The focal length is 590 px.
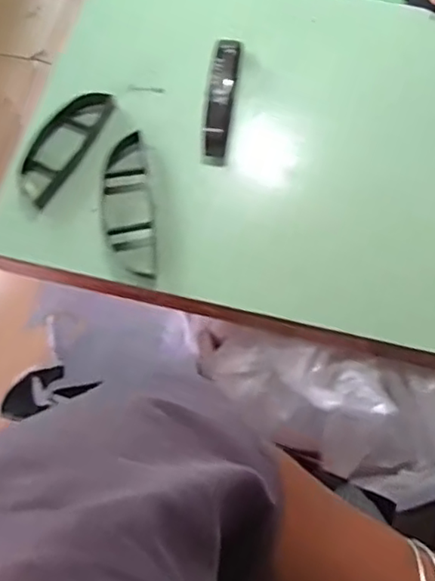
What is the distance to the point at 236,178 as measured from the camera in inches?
30.94

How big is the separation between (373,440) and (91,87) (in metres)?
0.60

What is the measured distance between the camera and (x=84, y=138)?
805mm

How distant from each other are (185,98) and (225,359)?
0.37 m

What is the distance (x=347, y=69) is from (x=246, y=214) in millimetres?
290

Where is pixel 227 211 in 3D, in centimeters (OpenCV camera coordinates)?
(1.4, -10.7, 77.7)

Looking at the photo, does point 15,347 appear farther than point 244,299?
Yes

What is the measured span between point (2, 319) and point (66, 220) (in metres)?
0.82

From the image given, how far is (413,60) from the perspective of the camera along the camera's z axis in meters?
0.83

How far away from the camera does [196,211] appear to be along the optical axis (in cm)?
78.0

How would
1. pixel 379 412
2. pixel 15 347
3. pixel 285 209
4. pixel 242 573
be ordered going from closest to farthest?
pixel 242 573
pixel 379 412
pixel 285 209
pixel 15 347

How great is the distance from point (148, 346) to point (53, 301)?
0.975ft

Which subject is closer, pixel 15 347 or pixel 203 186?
pixel 203 186

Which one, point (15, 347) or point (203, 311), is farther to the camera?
point (15, 347)

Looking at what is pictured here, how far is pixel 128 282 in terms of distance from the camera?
0.76 meters

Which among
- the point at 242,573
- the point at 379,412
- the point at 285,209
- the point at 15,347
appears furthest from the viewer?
the point at 15,347

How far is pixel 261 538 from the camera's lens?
32.4cm

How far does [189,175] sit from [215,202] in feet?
0.18

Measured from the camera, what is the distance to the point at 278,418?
2.611 feet

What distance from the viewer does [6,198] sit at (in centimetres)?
78.2

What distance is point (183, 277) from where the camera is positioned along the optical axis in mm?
756

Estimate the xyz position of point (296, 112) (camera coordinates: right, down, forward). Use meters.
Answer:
(0.117, -0.265, 0.834)

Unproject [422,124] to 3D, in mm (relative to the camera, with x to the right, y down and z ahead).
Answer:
(308, -249, 833)
